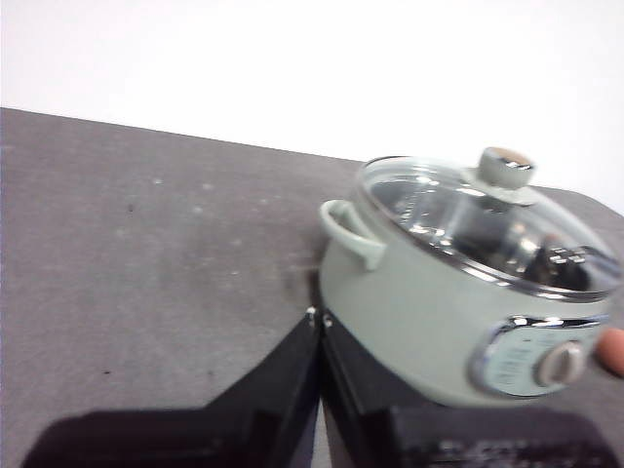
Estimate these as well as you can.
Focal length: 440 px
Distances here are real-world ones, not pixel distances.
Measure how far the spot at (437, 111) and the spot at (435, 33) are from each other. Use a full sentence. The spot at (437, 111) and the spot at (435, 33) are 14.8 cm apart.
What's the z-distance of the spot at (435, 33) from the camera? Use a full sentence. From where the picture was taken, the spot at (435, 33) is about 80.0 cm away.
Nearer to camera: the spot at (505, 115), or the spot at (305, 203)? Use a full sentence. In the depth comparison of the spot at (505, 115) and the spot at (305, 203), the closer one is the spot at (305, 203).
